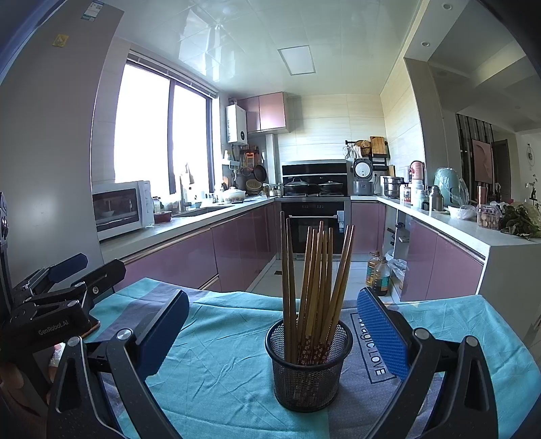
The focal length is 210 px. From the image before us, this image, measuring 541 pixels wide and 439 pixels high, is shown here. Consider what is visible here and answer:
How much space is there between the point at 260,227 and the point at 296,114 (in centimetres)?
181.2

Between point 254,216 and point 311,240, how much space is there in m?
1.705

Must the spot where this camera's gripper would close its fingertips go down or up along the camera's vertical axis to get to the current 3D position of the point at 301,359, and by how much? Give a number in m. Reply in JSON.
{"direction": "down", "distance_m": 0.101}

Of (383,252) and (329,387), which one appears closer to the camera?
(329,387)

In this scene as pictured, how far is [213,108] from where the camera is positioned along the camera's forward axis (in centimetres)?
219.3

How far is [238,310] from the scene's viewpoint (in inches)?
15.20

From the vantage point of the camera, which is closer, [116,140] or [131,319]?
[131,319]

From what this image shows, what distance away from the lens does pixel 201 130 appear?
214.2 cm

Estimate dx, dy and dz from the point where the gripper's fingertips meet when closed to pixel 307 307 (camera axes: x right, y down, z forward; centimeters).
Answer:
(4.0, 4.7, 9.7)

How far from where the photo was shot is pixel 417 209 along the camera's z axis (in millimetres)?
1092

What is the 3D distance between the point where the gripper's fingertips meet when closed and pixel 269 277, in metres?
2.059

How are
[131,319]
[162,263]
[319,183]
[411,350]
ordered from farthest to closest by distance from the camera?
[319,183]
[162,263]
[131,319]
[411,350]

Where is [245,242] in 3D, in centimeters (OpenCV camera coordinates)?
(-22.2, 6.9, 174.3)

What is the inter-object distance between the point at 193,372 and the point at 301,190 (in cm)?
249.1

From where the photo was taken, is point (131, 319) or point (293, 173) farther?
point (293, 173)

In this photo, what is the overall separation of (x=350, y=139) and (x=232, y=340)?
2912 millimetres

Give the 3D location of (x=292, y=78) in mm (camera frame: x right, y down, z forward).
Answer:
(254, -1882, 1995)

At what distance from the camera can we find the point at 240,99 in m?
2.527

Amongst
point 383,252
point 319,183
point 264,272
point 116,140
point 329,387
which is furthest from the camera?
point 319,183

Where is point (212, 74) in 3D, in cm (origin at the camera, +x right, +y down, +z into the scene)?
(-64.9, -175.8, 171.3)

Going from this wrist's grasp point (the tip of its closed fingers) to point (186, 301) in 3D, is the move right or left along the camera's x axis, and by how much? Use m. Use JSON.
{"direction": "left", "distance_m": 0.047}

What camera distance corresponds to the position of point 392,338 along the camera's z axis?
2.83 inches

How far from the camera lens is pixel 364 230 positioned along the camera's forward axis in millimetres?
2255

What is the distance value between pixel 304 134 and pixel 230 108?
109.4cm

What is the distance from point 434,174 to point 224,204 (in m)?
2.020

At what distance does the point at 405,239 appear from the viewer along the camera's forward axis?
4.668ft

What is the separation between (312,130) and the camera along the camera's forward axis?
104.13 inches
